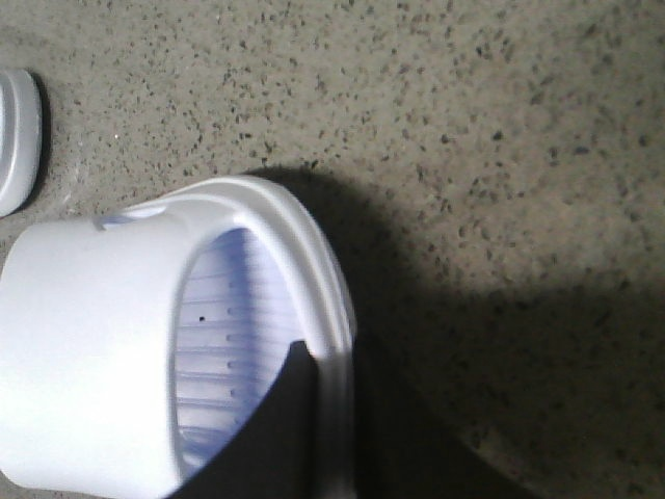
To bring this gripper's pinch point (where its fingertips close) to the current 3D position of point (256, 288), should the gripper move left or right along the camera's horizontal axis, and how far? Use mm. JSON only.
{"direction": "left", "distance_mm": 25}

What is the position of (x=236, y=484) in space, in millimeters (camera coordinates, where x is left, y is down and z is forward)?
(12, 31, 64)

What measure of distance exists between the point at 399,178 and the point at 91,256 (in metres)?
0.088

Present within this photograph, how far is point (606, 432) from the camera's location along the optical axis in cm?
11.1

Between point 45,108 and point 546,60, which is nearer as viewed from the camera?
point 546,60

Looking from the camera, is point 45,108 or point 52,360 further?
point 45,108

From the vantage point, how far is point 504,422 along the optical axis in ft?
0.407

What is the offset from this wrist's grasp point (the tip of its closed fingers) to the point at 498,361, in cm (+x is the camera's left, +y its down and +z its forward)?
(-3.9, -0.2, 0.8)

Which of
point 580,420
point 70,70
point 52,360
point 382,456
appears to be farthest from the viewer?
point 70,70

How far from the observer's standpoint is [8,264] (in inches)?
5.97

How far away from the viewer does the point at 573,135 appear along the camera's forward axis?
11.6 centimetres

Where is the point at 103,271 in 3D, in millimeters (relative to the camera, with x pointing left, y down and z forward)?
(62, 9, 137)

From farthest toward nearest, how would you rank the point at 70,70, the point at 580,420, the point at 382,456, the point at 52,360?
the point at 70,70 > the point at 52,360 > the point at 580,420 > the point at 382,456

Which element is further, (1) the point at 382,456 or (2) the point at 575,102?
(2) the point at 575,102

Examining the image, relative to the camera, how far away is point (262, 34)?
17.9 cm

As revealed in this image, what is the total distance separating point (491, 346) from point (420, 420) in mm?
54

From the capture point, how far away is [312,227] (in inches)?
4.85

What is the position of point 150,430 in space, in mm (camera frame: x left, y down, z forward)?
(44, 45, 121)

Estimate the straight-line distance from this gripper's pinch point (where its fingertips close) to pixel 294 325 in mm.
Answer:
32

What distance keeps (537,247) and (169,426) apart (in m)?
0.096

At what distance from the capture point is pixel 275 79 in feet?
0.572

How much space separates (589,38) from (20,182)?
0.889ft

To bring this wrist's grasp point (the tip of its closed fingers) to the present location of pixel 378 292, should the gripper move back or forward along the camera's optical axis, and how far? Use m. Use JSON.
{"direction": "forward", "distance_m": 0.030}

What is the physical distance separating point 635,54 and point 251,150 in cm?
11.9

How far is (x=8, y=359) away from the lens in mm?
140

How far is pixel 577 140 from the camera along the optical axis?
11.5 centimetres

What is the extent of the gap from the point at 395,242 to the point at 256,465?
8.5cm
